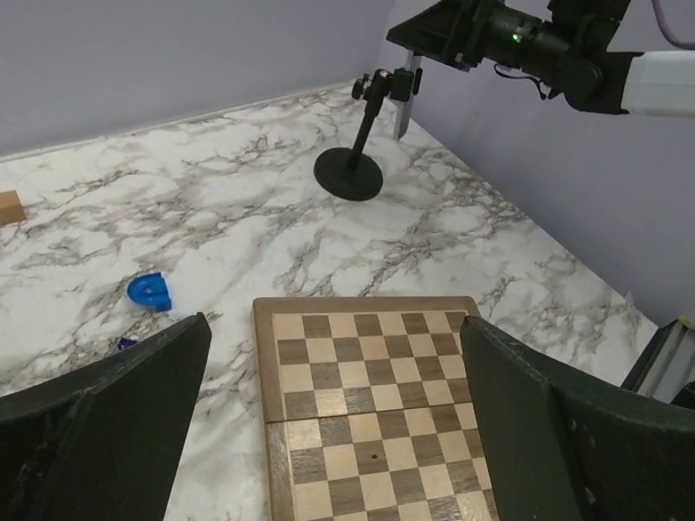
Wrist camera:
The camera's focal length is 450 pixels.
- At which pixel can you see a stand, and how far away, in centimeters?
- (351,173), 70.9 centimetres
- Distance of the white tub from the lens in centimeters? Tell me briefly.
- I don't see any white tub in this image.
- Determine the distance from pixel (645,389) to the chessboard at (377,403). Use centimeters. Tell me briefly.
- Straight line: 41.4 centimetres.
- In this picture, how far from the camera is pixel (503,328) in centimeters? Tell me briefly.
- The depth is 61.0 centimetres.
